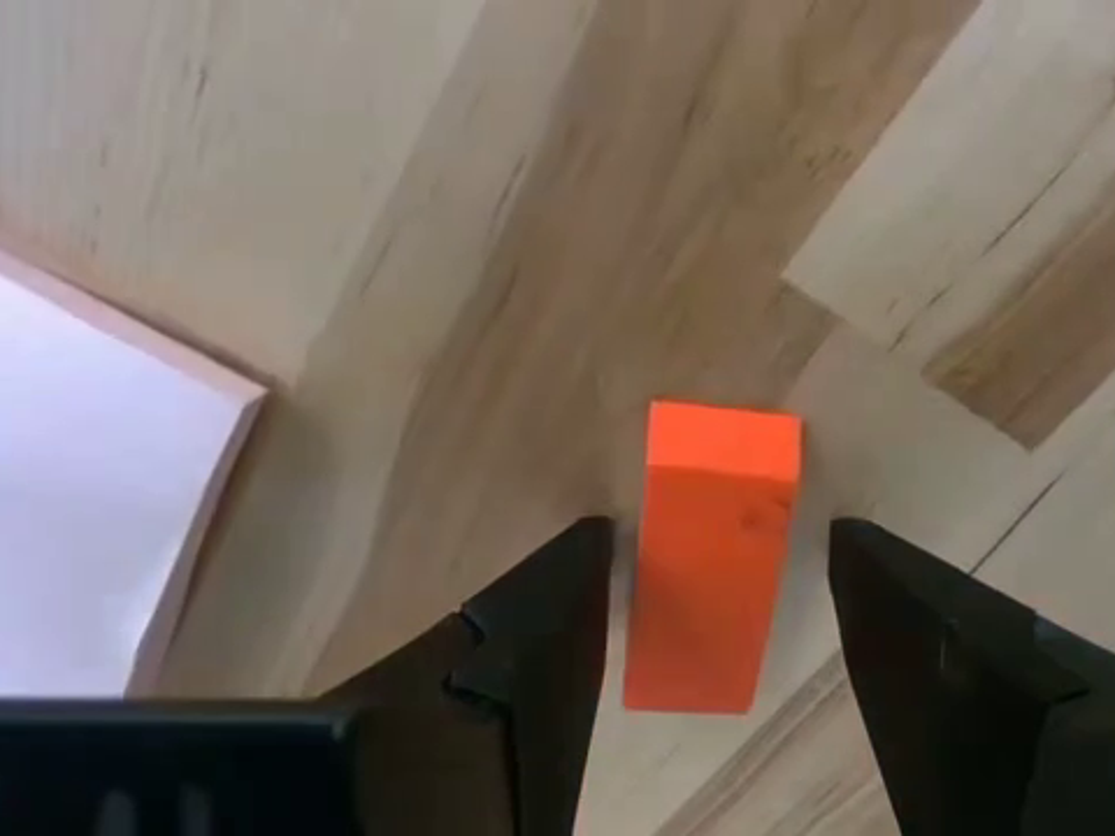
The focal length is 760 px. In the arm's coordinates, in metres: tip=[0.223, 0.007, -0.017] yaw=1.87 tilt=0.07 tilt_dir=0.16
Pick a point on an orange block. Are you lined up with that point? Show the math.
Orange block: pixel (711, 558)
Spot straight below the gripper: (736, 555)
Gap right in the picture ≈ -0.004 m
Gap up in the picture ≈ 0.005 m
Picture right, in the arm's axes = (cos(yaw), sin(yaw)) = (cos(1.87), sin(1.87)) = (-0.295, 0.956)
Picture up, in the arm's axes = (-sin(yaw), cos(yaw)) = (-0.956, -0.295)
Move = gap right × picture right + gap up × picture up = -0.004 × (-0.295, 0.956) + 0.005 × (-0.956, -0.295) = (-0.004, -0.005) m
New position = tip + move = (0.223, 0.007) + (-0.004, -0.005) = (0.219, 0.002) m
Length of the move = √((-0.004)² + (-0.005)²) = 0.006 m
Lined up (within 0.02 m)? 0.006 < 0.02, so yes
